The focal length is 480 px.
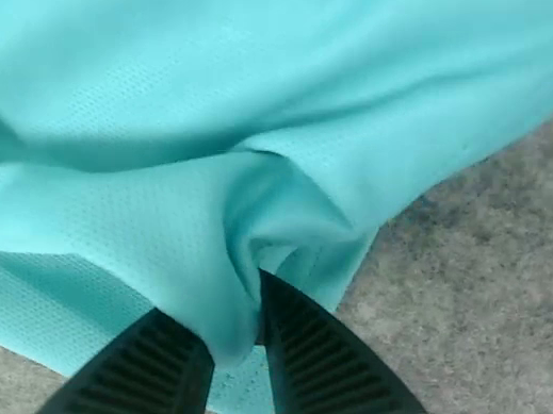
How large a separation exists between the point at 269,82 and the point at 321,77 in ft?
0.04

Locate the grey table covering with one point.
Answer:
(503,298)

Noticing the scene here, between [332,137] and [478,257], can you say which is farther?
[478,257]

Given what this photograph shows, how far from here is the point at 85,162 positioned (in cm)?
13.1

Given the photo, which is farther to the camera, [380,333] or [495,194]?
[380,333]

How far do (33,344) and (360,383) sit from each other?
9.7 cm

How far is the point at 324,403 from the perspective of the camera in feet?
0.28

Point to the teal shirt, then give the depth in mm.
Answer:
(248, 73), 117 mm

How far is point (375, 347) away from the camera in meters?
0.16

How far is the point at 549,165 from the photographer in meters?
0.13

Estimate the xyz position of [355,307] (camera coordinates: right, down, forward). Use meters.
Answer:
(0.025, 0.032, 0.153)

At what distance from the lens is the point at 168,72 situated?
120mm

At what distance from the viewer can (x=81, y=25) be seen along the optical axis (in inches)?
4.62

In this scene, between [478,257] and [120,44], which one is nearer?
[120,44]

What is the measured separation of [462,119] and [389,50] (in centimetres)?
2.3

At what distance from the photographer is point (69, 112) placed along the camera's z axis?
12.7 cm

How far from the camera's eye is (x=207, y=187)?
0.12 metres

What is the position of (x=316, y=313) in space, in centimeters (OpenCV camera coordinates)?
(0.9, 2.4, 11.1)

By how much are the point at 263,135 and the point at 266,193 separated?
0.01m
